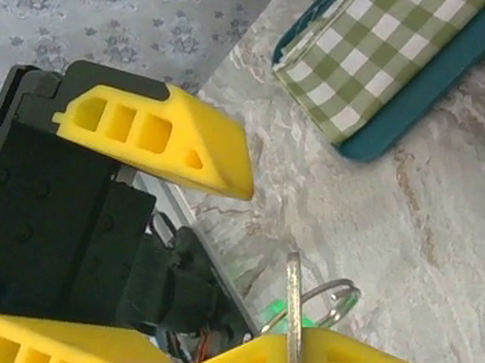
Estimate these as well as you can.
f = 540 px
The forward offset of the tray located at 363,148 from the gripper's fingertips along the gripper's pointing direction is 40.2 centimeters.
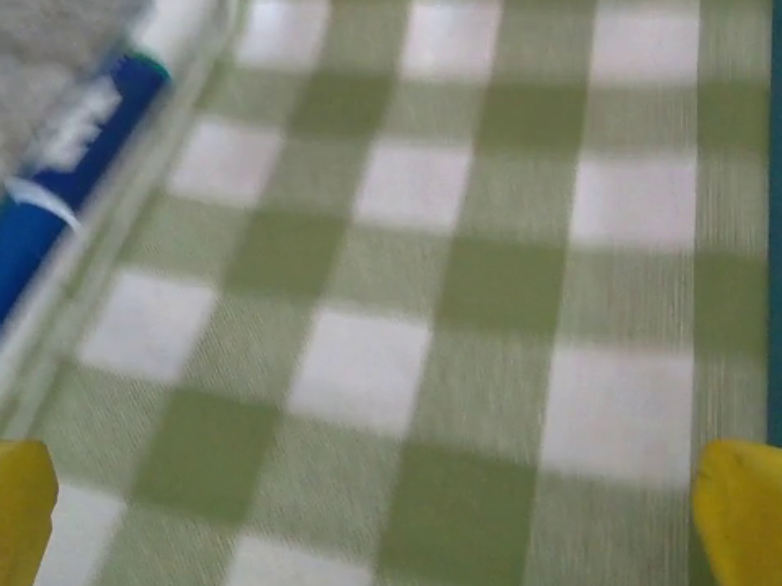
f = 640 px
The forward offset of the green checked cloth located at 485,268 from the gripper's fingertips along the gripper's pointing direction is 5.5 centimeters.
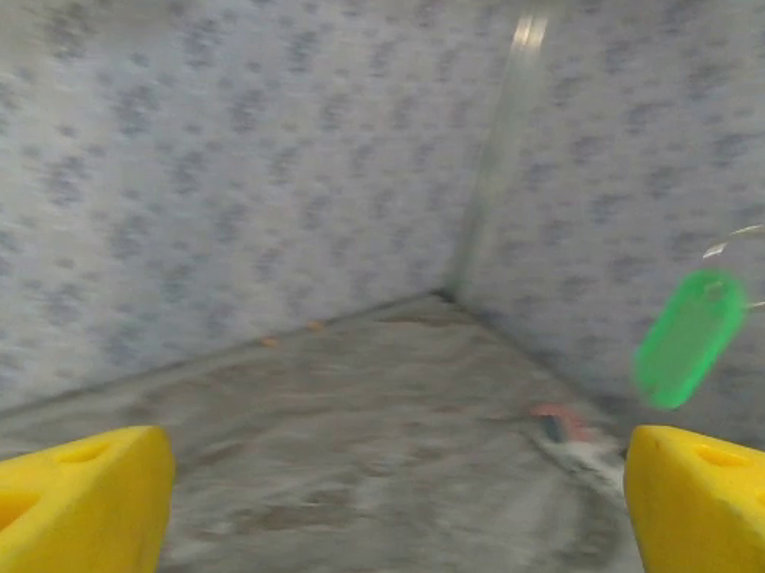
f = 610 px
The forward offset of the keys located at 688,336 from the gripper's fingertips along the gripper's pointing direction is 8.4 centimeters.
